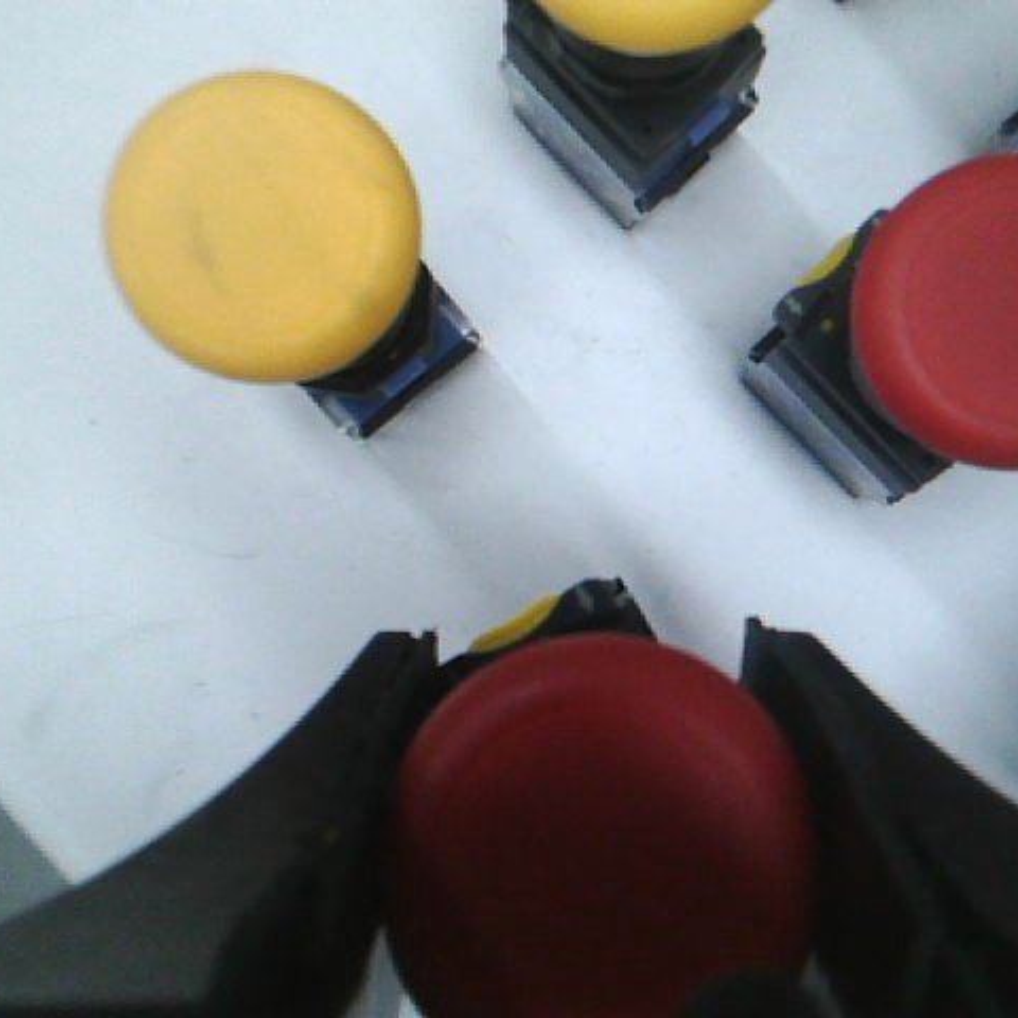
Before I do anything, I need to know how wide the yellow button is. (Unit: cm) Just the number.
3.8
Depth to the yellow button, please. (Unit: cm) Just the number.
12.7
